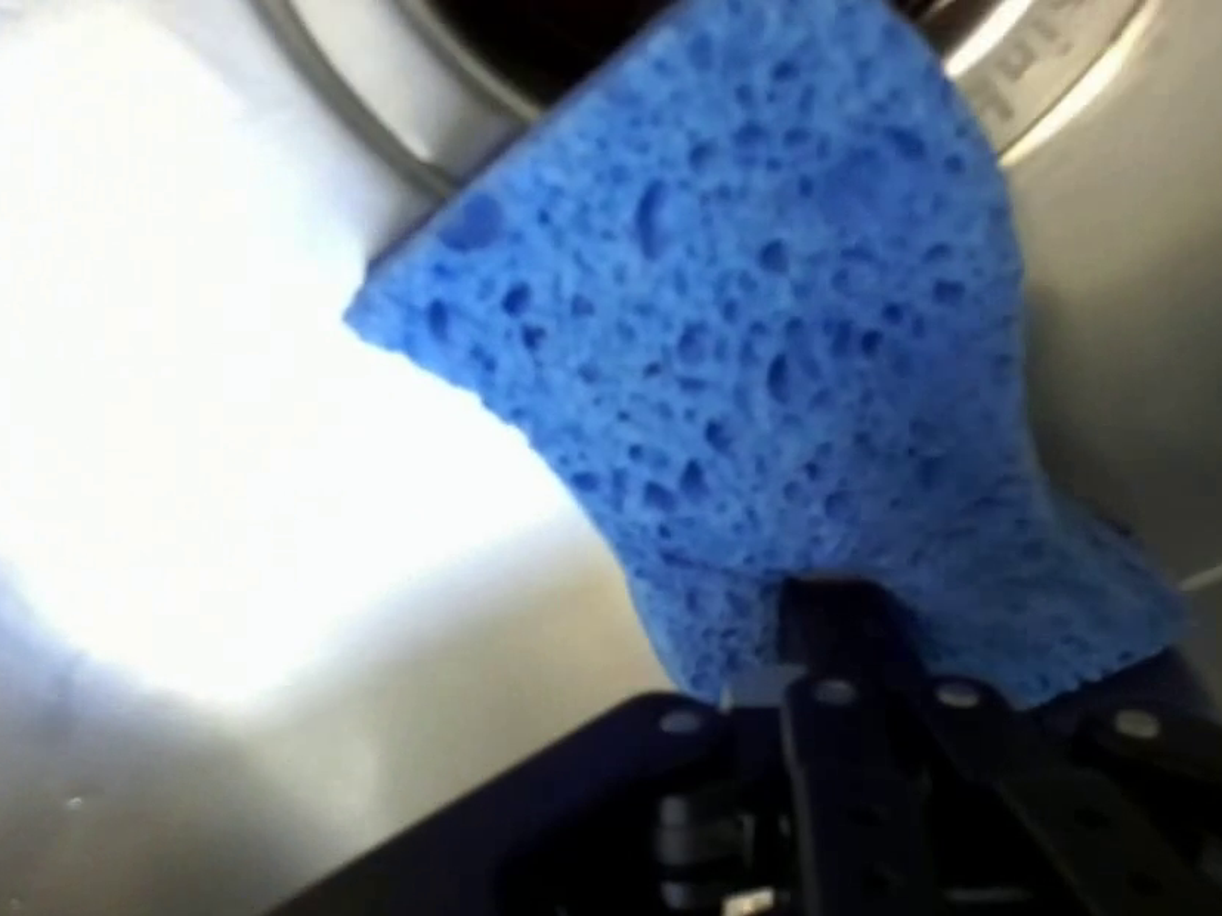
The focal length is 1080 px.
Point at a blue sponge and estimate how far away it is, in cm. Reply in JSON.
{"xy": [707, 290], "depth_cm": 13.8}
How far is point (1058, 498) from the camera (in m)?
0.161
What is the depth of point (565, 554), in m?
0.176
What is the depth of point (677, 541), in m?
0.156
